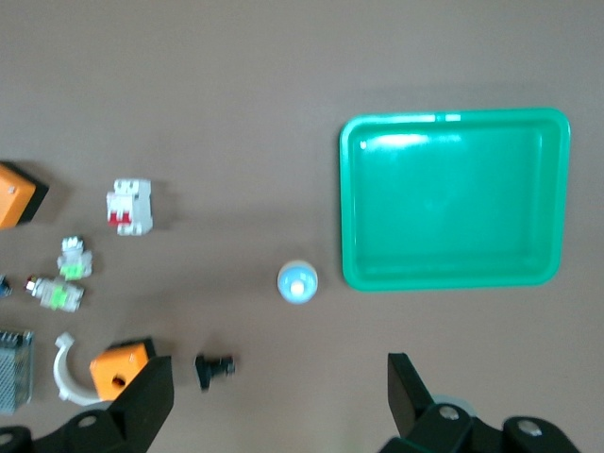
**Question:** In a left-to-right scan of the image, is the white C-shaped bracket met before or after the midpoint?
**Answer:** before

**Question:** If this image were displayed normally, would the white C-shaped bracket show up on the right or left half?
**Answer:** left

